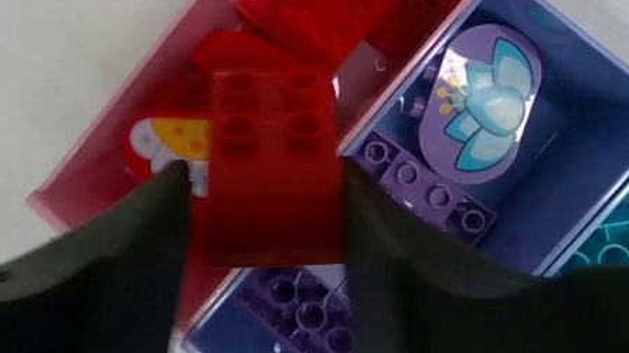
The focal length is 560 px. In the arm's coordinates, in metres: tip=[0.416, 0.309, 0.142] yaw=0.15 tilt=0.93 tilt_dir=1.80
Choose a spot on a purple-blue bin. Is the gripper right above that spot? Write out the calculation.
Purple-blue bin: pixel (594, 122)
Going straight down, the gripper lands at: (263, 169)
Offset right in the picture ≈ 0.118 m
Offset up in the picture ≈ 0.012 m
Picture right, in the arm's axes = (cos(yaw), sin(yaw)) = (cos(0.15), sin(0.15)) = (0.989, 0.149)
Picture up, in the arm's axes = (-sin(yaw), cos(yaw)) = (-0.149, 0.989)
Move = offset right * picture right + offset up * picture up = 0.118 * (0.989, 0.149) + 0.012 * (-0.149, 0.989) = (0.115, 0.029) m
Target = tip + move = (0.416, 0.309) + (0.115, 0.029) = (0.531, 0.338) m
Distance to move = sqrt(0.115^2 + 0.029^2) = 0.119 m
Lined up (within 0.02 m)? 0.119 >= 0.02, so no
